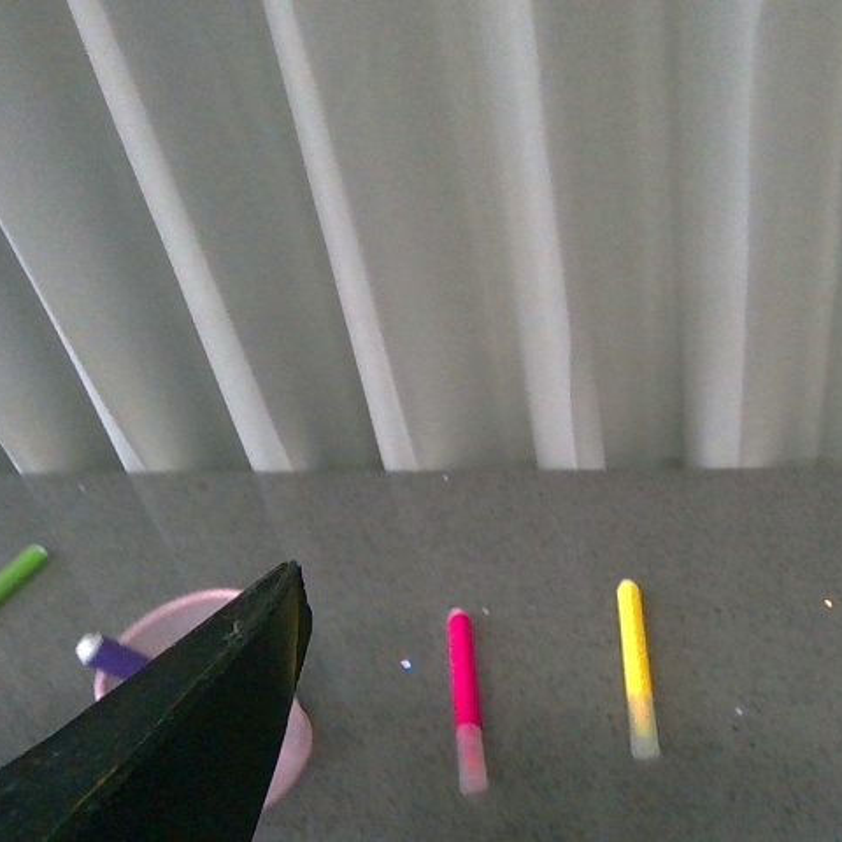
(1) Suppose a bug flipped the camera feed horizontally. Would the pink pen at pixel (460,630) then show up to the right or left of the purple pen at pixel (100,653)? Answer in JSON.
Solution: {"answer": "left"}
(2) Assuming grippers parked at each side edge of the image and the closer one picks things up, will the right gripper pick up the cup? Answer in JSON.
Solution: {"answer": "no"}
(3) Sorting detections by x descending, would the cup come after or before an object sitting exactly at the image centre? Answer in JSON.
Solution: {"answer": "after"}
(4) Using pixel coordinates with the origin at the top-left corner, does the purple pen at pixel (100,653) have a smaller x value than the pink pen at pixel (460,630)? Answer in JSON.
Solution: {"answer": "yes"}
